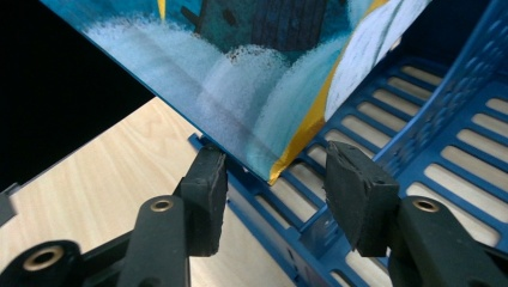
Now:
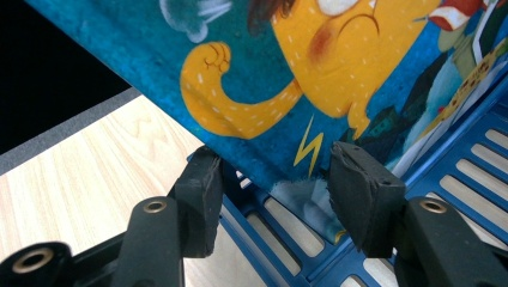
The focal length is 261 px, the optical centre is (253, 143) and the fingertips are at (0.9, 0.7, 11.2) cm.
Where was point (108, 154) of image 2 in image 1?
[124, 155]
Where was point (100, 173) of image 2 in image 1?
[117, 172]
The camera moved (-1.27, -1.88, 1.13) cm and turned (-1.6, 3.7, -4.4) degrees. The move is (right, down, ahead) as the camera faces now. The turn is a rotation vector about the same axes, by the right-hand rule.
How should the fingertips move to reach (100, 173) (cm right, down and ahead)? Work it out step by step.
Match in image 1: (117, 172)
Lens distortion: small
Corrected for the turn = (117, 172) rotated by (1.6, -3.7, 4.4) degrees = (93, 154)
Shift in y = 154 - 173 = -19 px
Pixels from centre = 154 - 143 = 11 px
Depth = (focal length · move down - pixels from centre · move ahead) / shift = (261 · (-1.88) - 11 · 1.13) / (-19) = (-490.68 - 12.43) / (-19) = -503.11 / (-19) = 26.5 cm
Right of the camera ≈ -15.7 cm
Down from the camera ≈ 3.2 cm
From the fingertips = (right, down, depth) - fingertips = (-15.7, 3.2, 26.5) - (0.9, 0.7, 11.2) = (-16.6, 2.5, 15.3) cm
Between the fingers? no
